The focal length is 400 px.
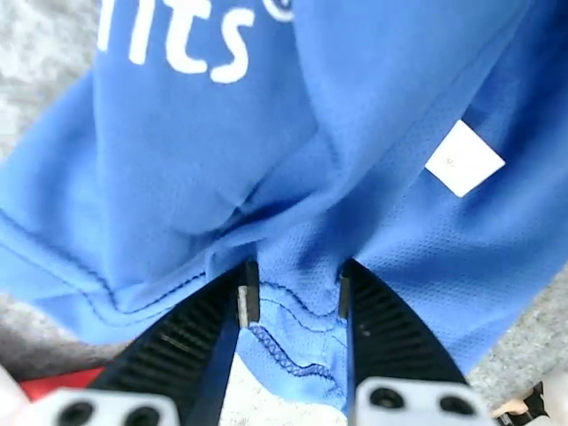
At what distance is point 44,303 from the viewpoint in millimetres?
139

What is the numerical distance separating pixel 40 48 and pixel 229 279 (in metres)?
0.081

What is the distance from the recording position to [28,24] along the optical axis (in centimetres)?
10.4

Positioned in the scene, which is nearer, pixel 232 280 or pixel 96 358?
pixel 232 280

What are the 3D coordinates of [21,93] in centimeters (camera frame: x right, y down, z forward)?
(-6.9, -3.1, 11.1)

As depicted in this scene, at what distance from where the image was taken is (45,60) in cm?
10.8

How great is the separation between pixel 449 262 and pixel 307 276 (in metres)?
0.047

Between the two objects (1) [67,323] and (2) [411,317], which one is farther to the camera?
(1) [67,323]

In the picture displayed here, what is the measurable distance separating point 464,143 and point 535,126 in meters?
0.022

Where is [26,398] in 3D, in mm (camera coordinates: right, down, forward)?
(-87, 68, 143)

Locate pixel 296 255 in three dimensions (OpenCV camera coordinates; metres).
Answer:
(0.008, 0.016, 0.133)

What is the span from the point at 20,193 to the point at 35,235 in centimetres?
1.5

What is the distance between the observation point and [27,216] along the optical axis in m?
0.122

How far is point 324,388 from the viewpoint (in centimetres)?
16.0

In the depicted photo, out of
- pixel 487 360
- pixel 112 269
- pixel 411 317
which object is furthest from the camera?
pixel 487 360

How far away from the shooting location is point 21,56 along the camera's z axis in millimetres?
107

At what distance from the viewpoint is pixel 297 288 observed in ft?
0.455

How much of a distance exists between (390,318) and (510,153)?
0.067 metres

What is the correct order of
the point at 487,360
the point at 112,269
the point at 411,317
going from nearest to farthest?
the point at 411,317 → the point at 112,269 → the point at 487,360

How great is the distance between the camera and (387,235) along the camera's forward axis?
0.135 m

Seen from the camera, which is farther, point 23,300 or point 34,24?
point 23,300

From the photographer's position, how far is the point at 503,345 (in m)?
0.175
